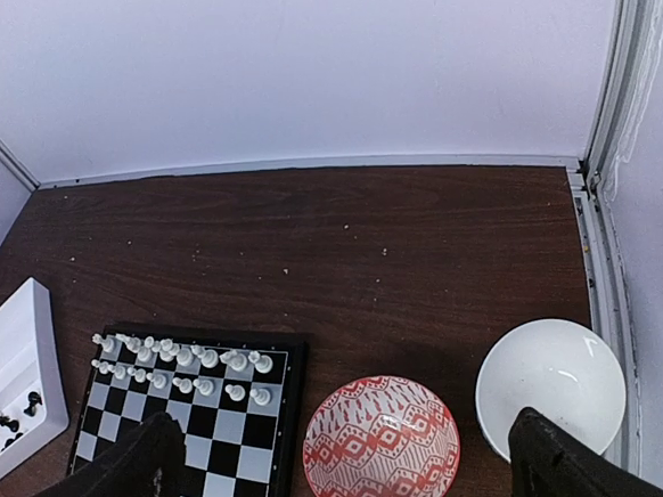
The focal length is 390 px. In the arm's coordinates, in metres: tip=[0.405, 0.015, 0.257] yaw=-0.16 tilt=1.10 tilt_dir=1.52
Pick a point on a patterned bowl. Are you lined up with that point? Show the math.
Patterned bowl: at (382, 439)
Where the gripper would land, going straight down: (408, 473)
Error right in the image ≈ -0.021 m
Error up in the image ≈ 0.032 m
Image right, in the arm's axes = (cos(yaw), sin(yaw)) = (cos(-0.16), sin(-0.16)) = (0.987, -0.159)
Image up, in the arm's axes = (-sin(yaw), cos(yaw)) = (0.159, 0.987)
Move = error right · image right + error up · image up = -0.021 · (0.987, -0.159) + 0.032 · (0.159, 0.987) = (-0.016, 0.035) m
Target = tip + move = (0.405, 0.015) + (-0.016, 0.035) = (0.389, 0.050) m
Distance to move = √((-0.016)² + 0.035²) = 0.038 m
Lined up (within 0.02 m)? 0.038 ≥ 0.02, so no
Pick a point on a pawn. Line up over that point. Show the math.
Pawn: at (204, 385)
Where the gripper would land, going straight down: (408, 473)
Error right in the image ≈ -0.193 m
Error up in the image ≈ 0.085 m
Image right, in the arm's axes = (cos(yaw), sin(yaw)) = (cos(-0.16), sin(-0.16)) = (0.987, -0.159)
Image up, in the arm's axes = (-sin(yaw), cos(yaw)) = (0.159, 0.987)
Move = error right · image right + error up · image up = -0.193 · (0.987, -0.159) + 0.085 · (0.159, 0.987) = (-0.177, 0.115) m
Target = tip + move = (0.405, 0.015) + (-0.177, 0.115) = (0.228, 0.130) m
Distance to move = √((-0.177)² + 0.115²) = 0.211 m
Lined up to begin with (within 0.02 m)? 0.211 ≥ 0.02, so no
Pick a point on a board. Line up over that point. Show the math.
Board: at (239, 442)
Where the gripper would land, going straight down: (408, 473)
Error right in the image ≈ -0.151 m
Error up in the image ≈ 0.029 m
Image right, in the arm's axes = (cos(yaw), sin(yaw)) = (cos(-0.16), sin(-0.16)) = (0.987, -0.159)
Image up, in the arm's axes = (-sin(yaw), cos(yaw)) = (0.159, 0.987)
Move = error right · image right + error up · image up = -0.151 · (0.987, -0.159) + 0.029 · (0.159, 0.987) = (-0.144, 0.053) m
Target = tip + move = (0.405, 0.015) + (-0.144, 0.053) = (0.261, 0.068) m
Distance to move = √((-0.144)² + 0.053²) = 0.153 m
Lined up to begin with (within 0.02 m)? 0.153 ≥ 0.02, so no
